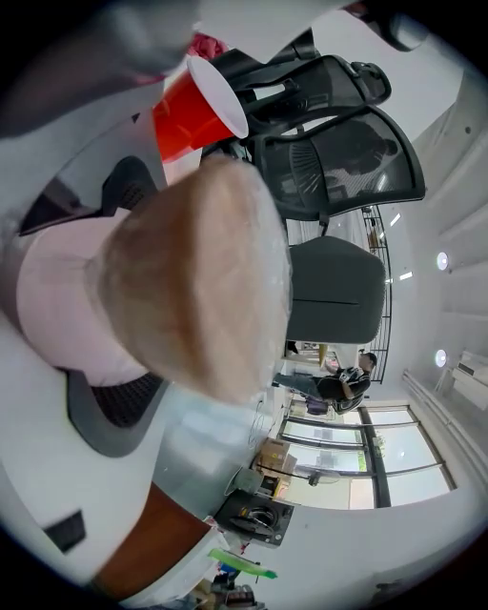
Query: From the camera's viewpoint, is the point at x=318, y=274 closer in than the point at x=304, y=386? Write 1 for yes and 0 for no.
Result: 1
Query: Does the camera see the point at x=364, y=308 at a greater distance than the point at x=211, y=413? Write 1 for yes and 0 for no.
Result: 0
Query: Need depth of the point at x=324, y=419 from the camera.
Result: 303.0 centimeters.
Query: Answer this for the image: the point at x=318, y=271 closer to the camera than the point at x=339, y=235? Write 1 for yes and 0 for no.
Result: 1
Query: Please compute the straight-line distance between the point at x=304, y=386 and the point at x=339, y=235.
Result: 156.5 centimeters.
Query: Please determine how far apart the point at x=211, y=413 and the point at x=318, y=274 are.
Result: 107.2 centimeters.
